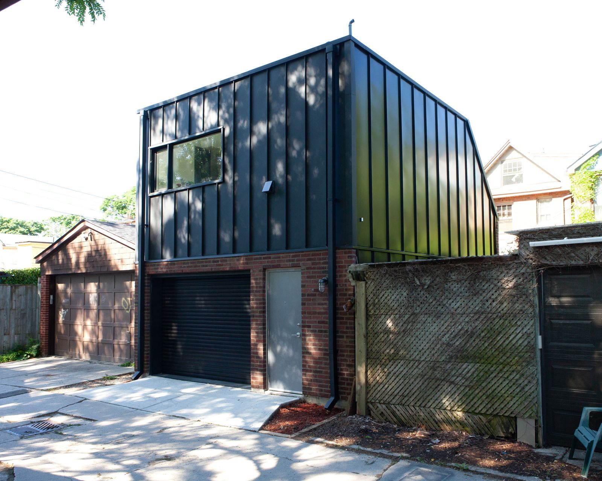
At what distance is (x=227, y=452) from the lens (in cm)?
648

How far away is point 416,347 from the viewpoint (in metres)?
7.29

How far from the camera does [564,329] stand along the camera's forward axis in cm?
613

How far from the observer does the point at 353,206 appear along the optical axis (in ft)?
28.3

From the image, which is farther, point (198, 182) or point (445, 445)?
point (198, 182)

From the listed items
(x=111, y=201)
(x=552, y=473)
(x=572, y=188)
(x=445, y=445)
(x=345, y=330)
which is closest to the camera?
(x=552, y=473)

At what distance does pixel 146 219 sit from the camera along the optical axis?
39.6ft

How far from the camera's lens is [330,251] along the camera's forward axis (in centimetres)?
855

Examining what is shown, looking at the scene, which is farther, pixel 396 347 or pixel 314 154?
pixel 314 154

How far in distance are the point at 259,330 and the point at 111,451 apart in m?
3.52

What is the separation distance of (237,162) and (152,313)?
165 inches

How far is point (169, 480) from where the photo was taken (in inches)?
220

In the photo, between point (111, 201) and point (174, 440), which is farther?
point (111, 201)

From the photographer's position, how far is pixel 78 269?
48.9 ft

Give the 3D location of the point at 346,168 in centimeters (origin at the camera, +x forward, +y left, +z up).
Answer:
(877, -80, 126)

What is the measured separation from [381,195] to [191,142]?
15.0ft

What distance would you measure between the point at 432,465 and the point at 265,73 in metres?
7.56

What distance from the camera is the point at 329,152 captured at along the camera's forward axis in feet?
28.8

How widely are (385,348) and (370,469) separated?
2197 millimetres

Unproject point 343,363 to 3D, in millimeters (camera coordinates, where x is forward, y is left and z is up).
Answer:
(8328, -702, -2044)

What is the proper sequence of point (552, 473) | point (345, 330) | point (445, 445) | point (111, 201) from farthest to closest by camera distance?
point (111, 201) → point (345, 330) → point (445, 445) → point (552, 473)

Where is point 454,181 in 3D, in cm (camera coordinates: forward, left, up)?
(1294, -396, 152)

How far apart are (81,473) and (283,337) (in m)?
4.24
